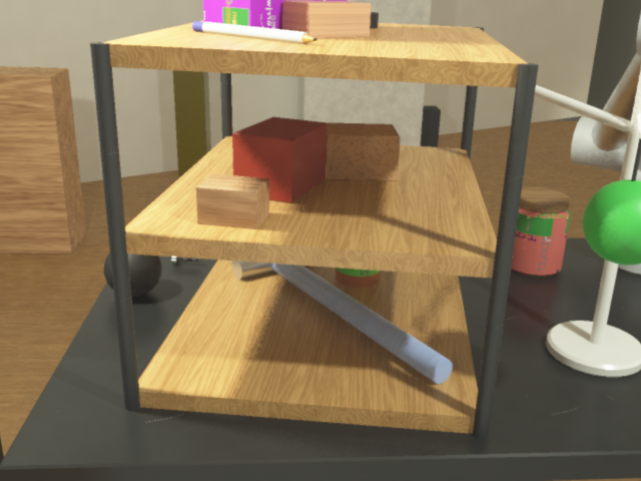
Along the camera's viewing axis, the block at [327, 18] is 61.2 cm out.
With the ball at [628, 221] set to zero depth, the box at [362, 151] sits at 22.5 cm.
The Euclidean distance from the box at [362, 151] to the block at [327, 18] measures 15.6 cm.
